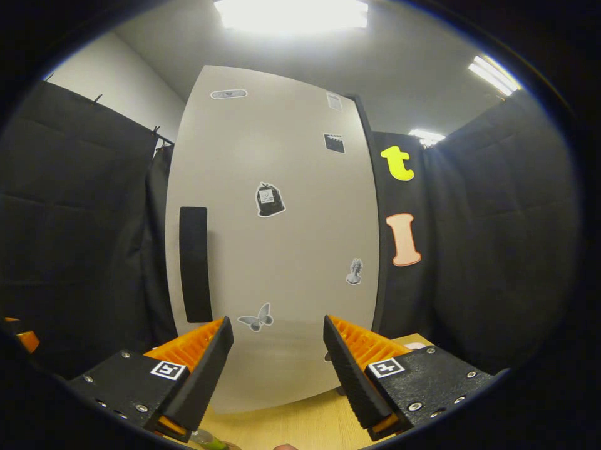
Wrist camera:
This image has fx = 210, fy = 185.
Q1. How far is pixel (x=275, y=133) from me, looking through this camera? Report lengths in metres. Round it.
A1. 0.28 metres

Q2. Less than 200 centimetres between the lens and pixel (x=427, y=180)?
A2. yes

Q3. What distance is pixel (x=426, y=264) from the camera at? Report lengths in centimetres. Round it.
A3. 88 centimetres

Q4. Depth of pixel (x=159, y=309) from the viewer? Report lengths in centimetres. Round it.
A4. 67 centimetres

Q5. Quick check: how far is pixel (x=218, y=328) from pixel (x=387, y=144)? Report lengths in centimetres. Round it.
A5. 134 centimetres

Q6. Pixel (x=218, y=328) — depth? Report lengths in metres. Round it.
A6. 0.12 metres

